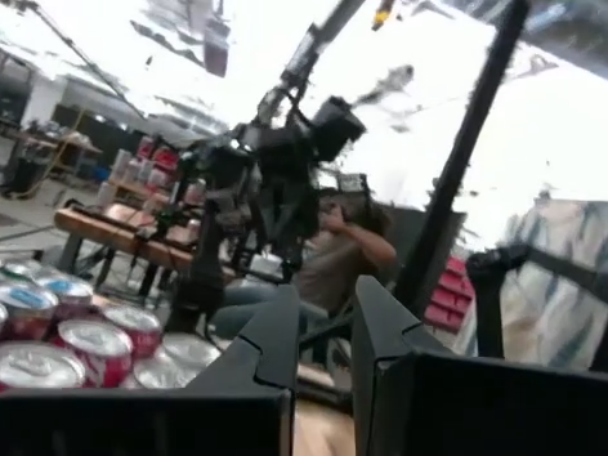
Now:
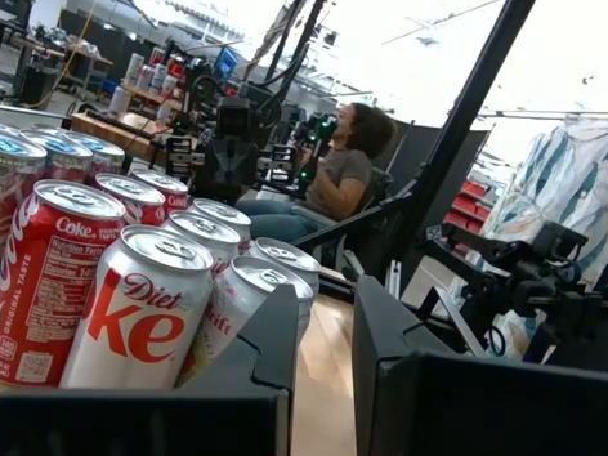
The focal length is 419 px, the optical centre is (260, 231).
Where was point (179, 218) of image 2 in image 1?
[144, 371]
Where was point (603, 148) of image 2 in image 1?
[574, 230]
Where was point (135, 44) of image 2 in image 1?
[126, 134]
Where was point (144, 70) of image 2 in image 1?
[131, 165]
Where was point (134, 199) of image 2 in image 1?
[98, 353]
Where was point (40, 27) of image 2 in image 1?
[34, 121]
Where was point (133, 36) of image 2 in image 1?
[124, 127]
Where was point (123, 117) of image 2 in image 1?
[108, 210]
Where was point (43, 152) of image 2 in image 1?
[2, 313]
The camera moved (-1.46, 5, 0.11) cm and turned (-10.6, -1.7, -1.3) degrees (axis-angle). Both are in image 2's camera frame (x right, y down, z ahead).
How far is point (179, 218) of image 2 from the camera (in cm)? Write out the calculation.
Same point in image 1: (144, 371)
Lens distortion: small
Corrected for the turn = (144, 371) rotated by (10.6, 1.7, 1.3) degrees = (160, 286)
Shift in y = 286 - 218 = 68 px
Pixels from centre = 286 - 231 = 55 px
Depth = (focal length × move down - pixels from centre × move ahead) / shift = (419 × 5 - 55 × 0.11) / 68 = (2095 - 6.05) / 68 = 2088.95 / 68 = 30.7 cm
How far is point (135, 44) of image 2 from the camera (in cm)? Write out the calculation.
Same point in image 1: (126, 134)
Lens distortion: small
Corrected for the turn = (126, 134) rotated by (10.6, 1.7, 1.3) degrees = (135, 46)
Shift in y = 46 - 44 = 2 px, too small to triangulate
Depth by eye ≈ 493.4 cm
